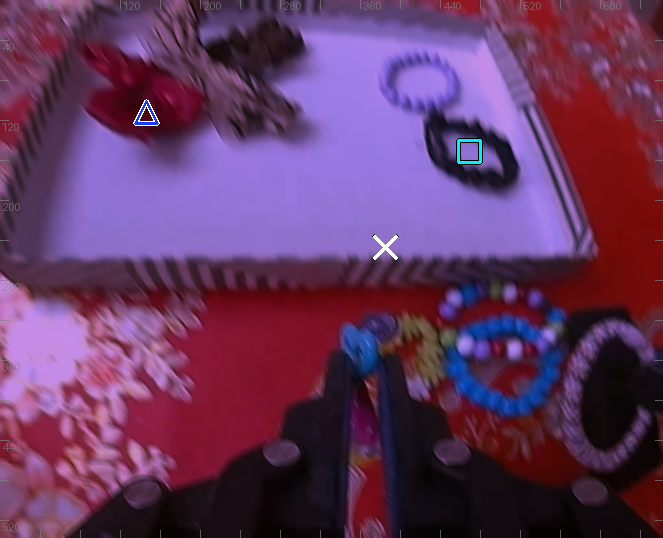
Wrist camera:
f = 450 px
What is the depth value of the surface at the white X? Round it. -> 25 centimetres
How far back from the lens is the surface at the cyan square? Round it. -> 29 centimetres
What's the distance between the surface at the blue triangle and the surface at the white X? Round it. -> 16 centimetres
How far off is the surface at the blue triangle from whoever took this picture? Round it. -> 24 centimetres
